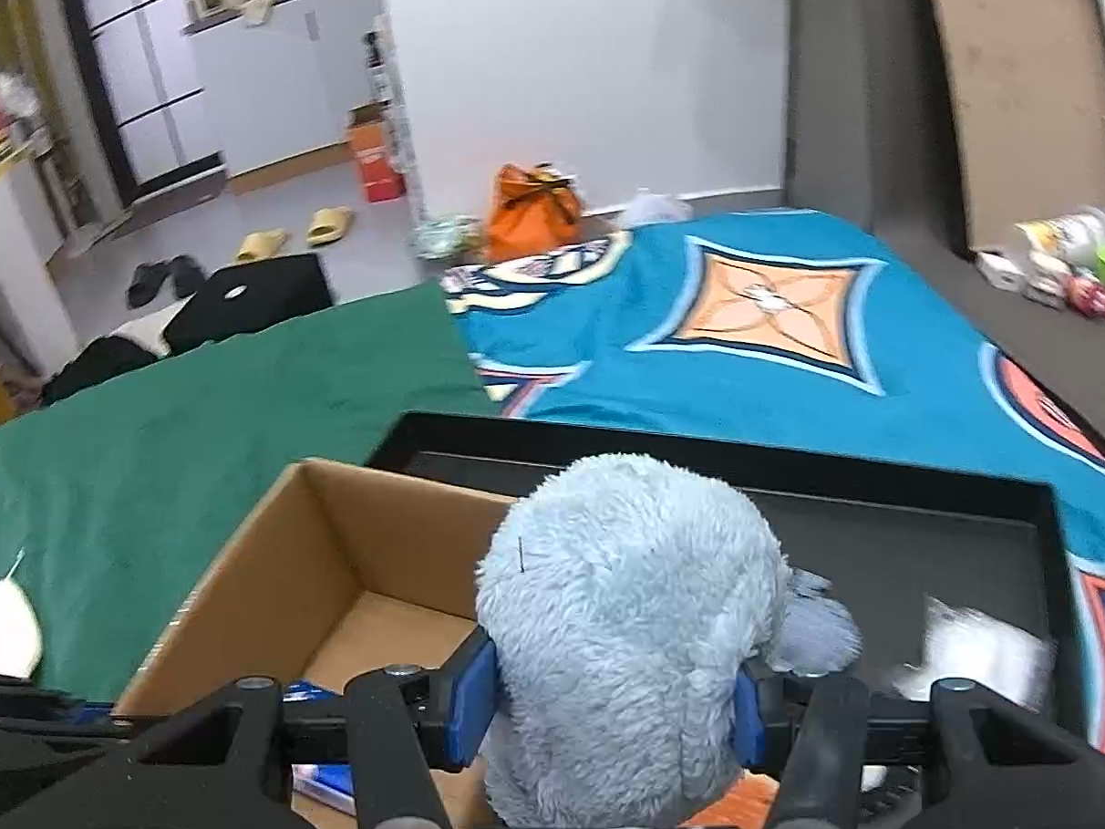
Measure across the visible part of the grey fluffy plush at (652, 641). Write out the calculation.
True size: about 4.9 cm
Edge pixels: (495, 641), (765, 641)
Size in the image = 765 - 495 = 270 px
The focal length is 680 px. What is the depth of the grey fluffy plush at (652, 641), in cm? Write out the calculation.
Distance from the camera = focal length * true size / size in the image = 680 * 4.9 / 270 = 12.3 cm
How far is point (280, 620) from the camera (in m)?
0.291
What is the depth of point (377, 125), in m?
1.805
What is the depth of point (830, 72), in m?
1.272
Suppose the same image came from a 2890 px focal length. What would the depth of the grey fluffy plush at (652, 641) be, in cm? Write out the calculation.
Distance from the camera = focal length * true size / size in the image = 2890 * 4.9 / 270 = 52.4 cm
